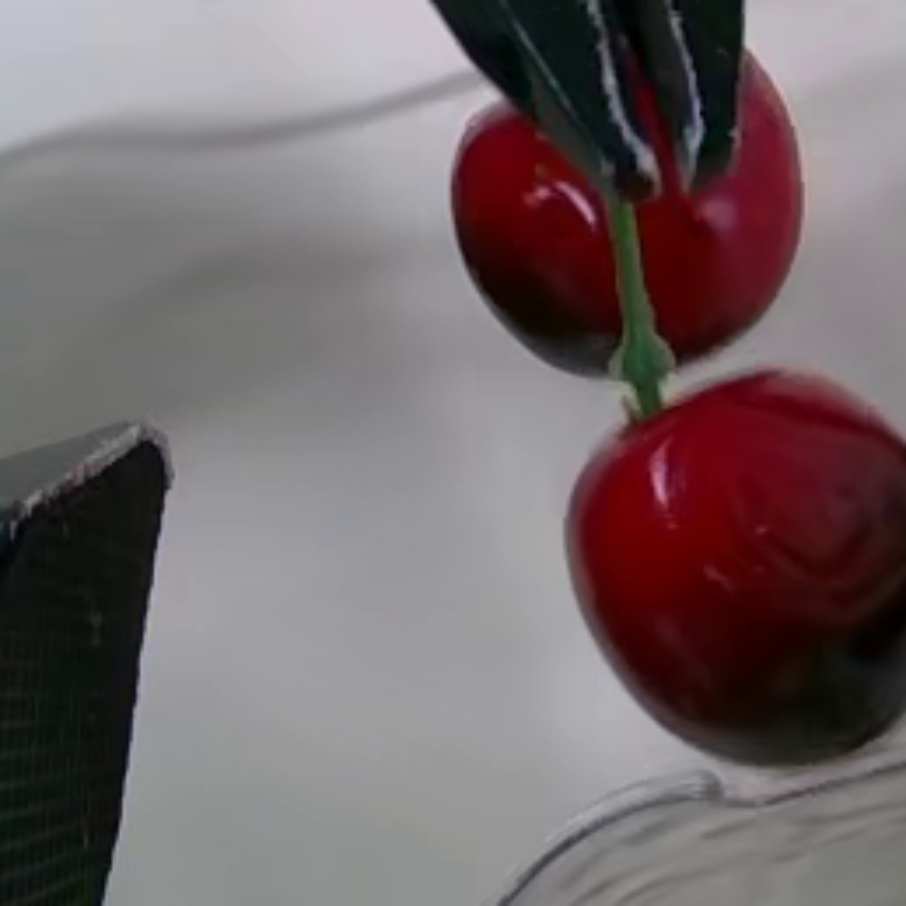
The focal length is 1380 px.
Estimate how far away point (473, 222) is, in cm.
11.2
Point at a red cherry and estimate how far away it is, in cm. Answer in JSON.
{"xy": [750, 526], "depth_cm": 8.6}
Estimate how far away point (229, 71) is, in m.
0.343
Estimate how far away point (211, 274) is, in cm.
31.5
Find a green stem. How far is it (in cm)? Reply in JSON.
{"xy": [641, 358], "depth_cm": 10.6}
